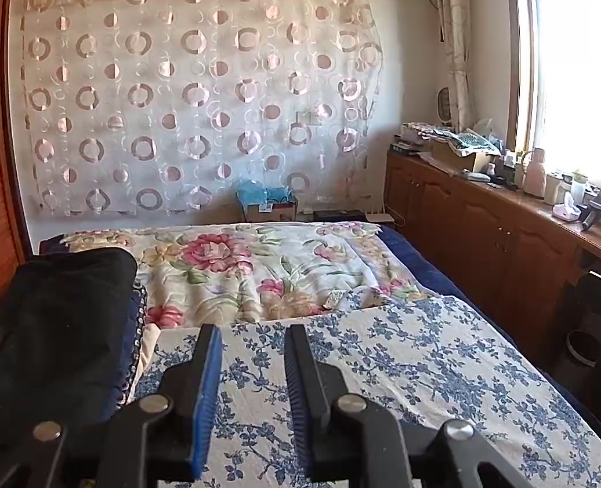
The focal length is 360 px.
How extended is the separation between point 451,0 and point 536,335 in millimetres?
1934

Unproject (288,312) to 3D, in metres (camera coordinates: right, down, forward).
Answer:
(-0.032, 0.195, 1.001)

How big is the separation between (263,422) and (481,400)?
27.5 cm

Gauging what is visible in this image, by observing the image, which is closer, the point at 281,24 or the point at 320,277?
the point at 320,277

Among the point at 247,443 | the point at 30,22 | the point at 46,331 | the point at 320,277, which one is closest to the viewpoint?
the point at 46,331

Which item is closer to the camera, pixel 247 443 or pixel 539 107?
pixel 247 443

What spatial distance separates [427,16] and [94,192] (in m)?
2.549

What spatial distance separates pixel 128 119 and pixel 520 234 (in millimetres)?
2116

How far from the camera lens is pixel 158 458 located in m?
0.062

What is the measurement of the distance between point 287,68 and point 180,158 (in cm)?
84.1

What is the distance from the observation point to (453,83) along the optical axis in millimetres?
1966

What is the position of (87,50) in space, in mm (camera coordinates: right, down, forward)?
(-1174, -1125, 1547)

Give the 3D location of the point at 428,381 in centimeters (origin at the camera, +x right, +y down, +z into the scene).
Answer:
(17.1, 17.7, 42.0)

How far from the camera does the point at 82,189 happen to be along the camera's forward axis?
1859 millimetres

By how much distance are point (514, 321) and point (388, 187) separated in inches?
51.60

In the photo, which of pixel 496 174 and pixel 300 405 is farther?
pixel 496 174

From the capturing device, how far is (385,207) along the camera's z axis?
249.2cm

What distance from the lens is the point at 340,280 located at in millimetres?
1193

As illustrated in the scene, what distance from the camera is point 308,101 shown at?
6.776 ft

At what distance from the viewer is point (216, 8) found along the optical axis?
168.8 centimetres

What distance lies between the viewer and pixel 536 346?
1.265 metres

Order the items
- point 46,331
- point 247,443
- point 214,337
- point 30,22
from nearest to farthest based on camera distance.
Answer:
point 214,337 → point 46,331 → point 247,443 → point 30,22

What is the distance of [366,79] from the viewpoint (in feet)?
6.902
